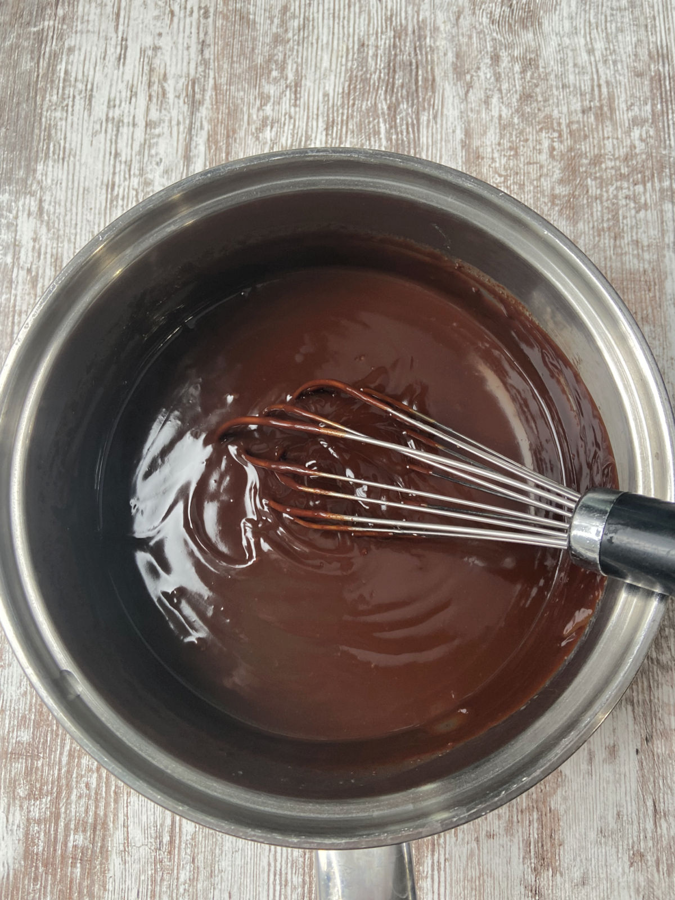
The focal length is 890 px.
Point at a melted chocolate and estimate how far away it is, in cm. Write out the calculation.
Position in the image: (335, 586)
Opposite edges: (338, 737), (367, 269)
Apparent span = √((367 − 338)² + (737 − 269)²) = 469 px
Physical span ≈ 14.6 cm
Distance from the camera = focal length × physical span / apparent span = 890 × 14.6 / 469 = 27.7 cm
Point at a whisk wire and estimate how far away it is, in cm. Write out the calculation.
Position in the image: (437, 463)
Opposite edges: (219, 428), (570, 517)
Apparent span = √((570 − 219)² + (517 − 428)²) = 362 px
Physical span ≈ 10.8 cm
Distance from the camera = focal length × physical span / apparent span = 890 × 10.8 / 362 = 26.6 cm
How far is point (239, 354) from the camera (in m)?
0.287
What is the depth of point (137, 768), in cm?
23.7
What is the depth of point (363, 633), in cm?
27.2
